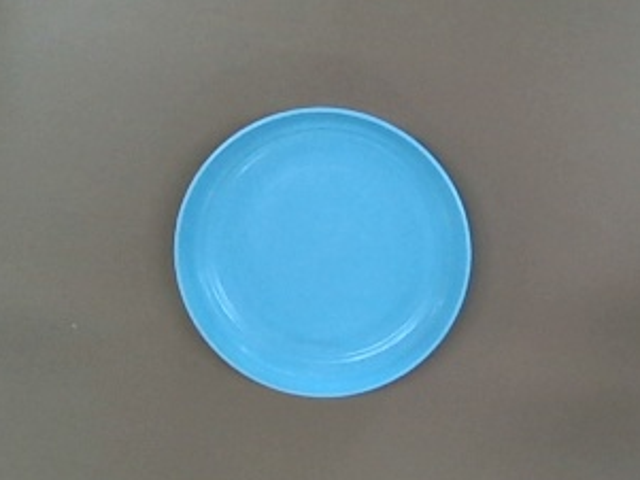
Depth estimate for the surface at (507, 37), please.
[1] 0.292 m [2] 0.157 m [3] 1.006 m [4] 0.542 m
4
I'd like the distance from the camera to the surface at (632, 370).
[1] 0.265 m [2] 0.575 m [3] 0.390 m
2
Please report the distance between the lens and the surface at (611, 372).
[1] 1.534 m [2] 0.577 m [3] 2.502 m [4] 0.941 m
2
